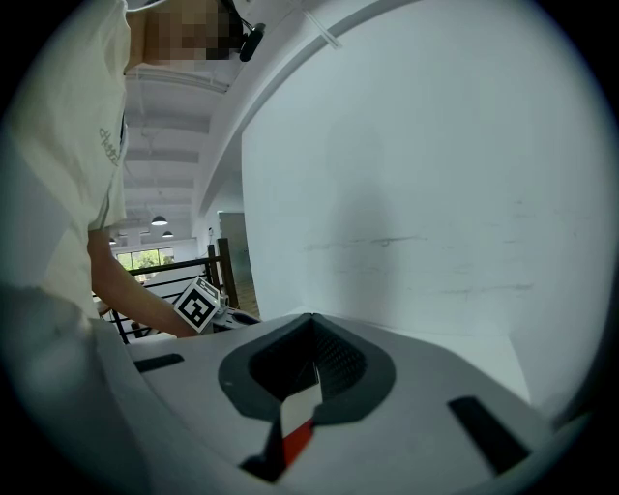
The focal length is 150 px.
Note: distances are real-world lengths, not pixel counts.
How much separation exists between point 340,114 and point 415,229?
0.484 metres

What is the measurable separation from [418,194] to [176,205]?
6158 millimetres

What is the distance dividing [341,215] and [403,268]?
26.1 centimetres

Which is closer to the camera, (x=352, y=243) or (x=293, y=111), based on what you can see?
(x=352, y=243)

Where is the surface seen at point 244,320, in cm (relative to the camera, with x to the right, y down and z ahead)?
(-14.7, 16.5, 28.9)

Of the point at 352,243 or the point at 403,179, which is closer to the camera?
the point at 403,179

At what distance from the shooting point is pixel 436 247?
0.303m

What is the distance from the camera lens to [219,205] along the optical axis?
3.708m

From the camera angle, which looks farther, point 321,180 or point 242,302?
point 242,302

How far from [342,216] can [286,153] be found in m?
0.456

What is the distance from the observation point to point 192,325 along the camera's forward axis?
193mm

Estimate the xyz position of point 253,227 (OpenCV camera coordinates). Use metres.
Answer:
(-0.387, -0.131, 0.959)

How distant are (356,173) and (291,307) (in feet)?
2.331

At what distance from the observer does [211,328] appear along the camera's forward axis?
0.207m

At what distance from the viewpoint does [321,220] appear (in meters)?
0.557

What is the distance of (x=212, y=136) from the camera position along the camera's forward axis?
173.0cm

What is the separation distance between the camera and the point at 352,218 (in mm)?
466

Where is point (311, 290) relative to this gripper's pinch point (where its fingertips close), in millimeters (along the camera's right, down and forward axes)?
(14, 144, 532)

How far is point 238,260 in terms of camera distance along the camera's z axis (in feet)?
13.788

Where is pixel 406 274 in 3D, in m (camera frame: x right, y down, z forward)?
(0.271, 0.077, 0.364)

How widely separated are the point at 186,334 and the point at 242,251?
14.636 feet

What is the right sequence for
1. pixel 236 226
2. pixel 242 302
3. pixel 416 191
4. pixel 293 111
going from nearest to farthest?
pixel 416 191, pixel 293 111, pixel 242 302, pixel 236 226

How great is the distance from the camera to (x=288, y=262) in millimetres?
733

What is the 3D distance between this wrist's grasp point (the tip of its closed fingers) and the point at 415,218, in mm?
385

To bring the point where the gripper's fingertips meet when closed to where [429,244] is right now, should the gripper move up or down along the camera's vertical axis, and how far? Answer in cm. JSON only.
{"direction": "up", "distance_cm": 6.0}

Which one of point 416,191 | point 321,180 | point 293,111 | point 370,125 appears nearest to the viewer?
point 416,191

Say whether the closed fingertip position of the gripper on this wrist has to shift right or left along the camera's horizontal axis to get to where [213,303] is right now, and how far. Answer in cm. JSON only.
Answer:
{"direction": "left", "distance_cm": 16.1}
